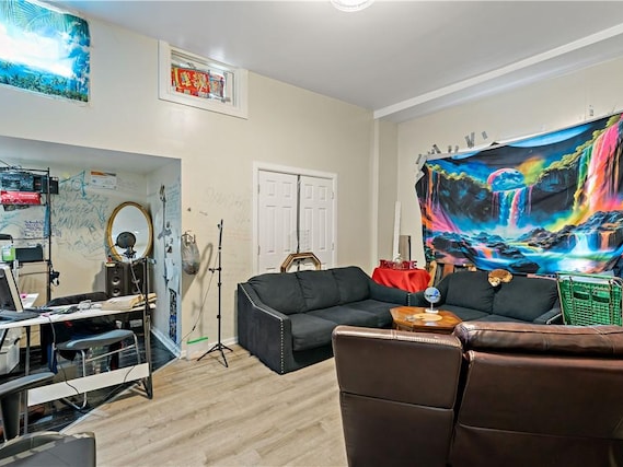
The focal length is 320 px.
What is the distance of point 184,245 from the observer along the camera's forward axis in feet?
10.9

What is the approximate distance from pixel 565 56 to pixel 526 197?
1.50 m

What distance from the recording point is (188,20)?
287 cm

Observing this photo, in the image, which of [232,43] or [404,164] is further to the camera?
[404,164]

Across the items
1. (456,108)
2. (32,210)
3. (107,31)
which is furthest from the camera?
(456,108)

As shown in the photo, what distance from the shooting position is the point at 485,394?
1.46m

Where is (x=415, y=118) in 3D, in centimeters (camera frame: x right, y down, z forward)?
(167, -185, 522)

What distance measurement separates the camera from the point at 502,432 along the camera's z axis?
59.2 inches

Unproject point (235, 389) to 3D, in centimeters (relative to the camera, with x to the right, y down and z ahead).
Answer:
(-66, 136, 277)

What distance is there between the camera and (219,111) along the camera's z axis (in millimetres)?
3643

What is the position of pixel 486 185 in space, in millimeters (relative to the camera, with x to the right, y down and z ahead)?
(2300, -633, 4286)

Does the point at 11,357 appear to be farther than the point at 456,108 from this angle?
No

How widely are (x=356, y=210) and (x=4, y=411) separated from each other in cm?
440

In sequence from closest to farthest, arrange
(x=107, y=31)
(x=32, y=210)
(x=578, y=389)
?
(x=578, y=389) → (x=107, y=31) → (x=32, y=210)

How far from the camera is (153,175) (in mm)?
4152

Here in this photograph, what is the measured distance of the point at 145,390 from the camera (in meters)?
2.71

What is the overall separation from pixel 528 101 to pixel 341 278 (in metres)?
3.22

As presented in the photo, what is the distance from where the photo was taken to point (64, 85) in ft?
8.93

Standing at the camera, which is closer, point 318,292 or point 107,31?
point 107,31

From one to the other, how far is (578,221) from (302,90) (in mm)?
3607

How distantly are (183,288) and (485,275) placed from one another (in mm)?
3591

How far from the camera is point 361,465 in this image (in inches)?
66.0

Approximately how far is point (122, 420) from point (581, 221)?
4.70 meters
